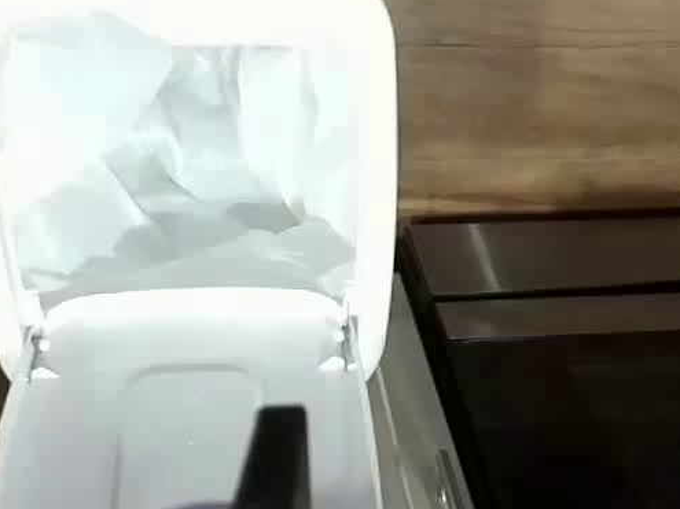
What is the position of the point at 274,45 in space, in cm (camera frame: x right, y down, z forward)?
(-4.5, -14.5, 72.7)

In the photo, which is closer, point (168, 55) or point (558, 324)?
point (168, 55)

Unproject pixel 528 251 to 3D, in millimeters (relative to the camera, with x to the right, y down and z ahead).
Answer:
(246, -3, 1308)

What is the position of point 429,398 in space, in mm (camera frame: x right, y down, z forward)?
(92, 148, 1019)

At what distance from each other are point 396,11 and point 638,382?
1.892 ft

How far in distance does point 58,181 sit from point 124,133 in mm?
62

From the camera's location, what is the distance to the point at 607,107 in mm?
1372

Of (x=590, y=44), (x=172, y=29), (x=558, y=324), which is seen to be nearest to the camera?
(x=172, y=29)

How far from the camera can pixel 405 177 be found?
1.395m

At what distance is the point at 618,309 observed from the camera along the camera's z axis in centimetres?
114.6

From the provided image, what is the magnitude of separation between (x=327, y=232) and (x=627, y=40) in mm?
696

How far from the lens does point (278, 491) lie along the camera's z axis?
0.128 meters

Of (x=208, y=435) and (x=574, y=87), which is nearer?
(x=208, y=435)

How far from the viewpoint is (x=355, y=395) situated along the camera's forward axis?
78.7cm

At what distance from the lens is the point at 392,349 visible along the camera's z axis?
110.8 cm

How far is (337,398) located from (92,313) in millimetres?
218

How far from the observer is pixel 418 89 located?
1.346m

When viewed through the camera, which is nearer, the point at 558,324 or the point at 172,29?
the point at 172,29

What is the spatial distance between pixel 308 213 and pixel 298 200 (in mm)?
20

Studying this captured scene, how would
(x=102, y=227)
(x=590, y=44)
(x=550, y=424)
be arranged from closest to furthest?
(x=102, y=227) → (x=550, y=424) → (x=590, y=44)

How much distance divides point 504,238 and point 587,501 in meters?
0.565

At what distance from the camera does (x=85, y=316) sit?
841mm

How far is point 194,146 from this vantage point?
2.469 ft
